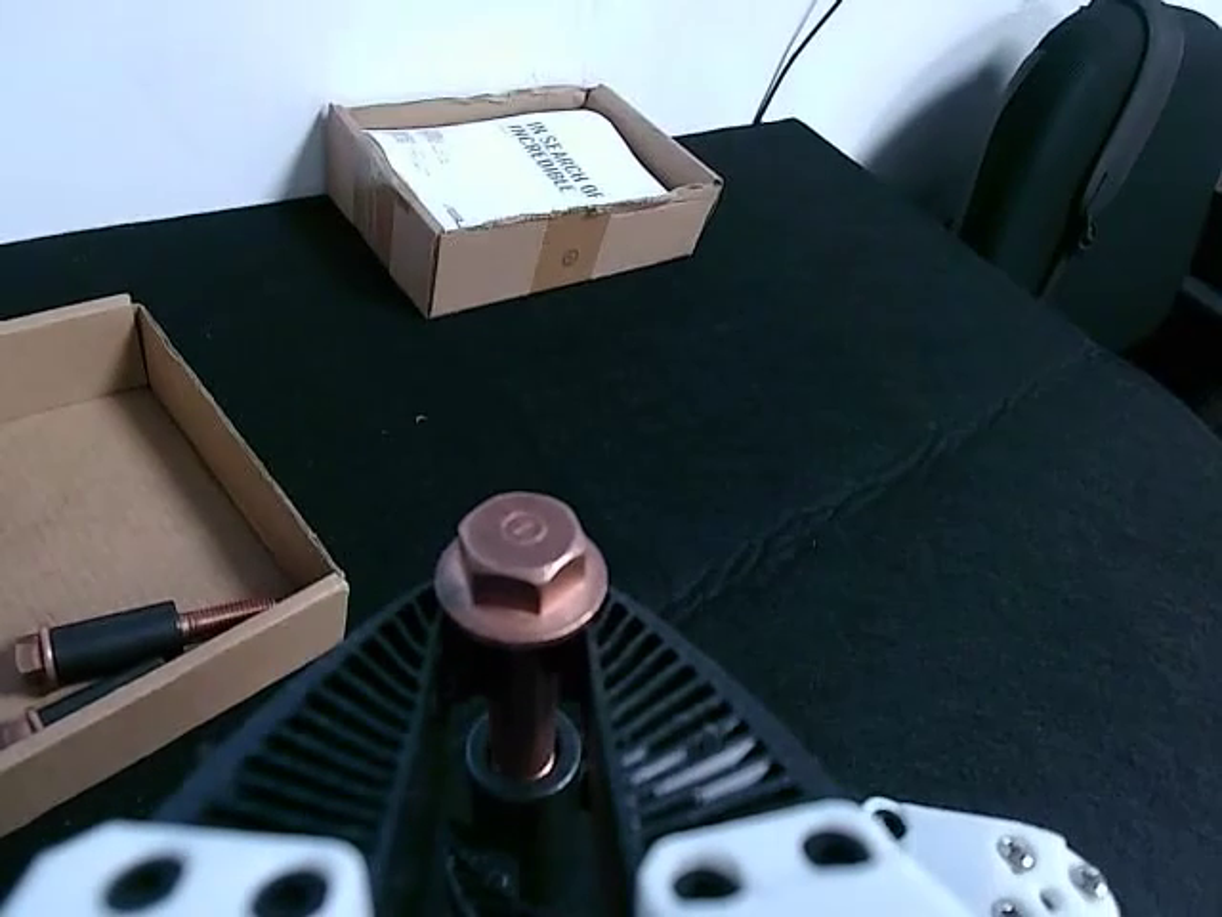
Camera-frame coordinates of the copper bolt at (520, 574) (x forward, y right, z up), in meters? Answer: (0.102, -0.011, -0.014)
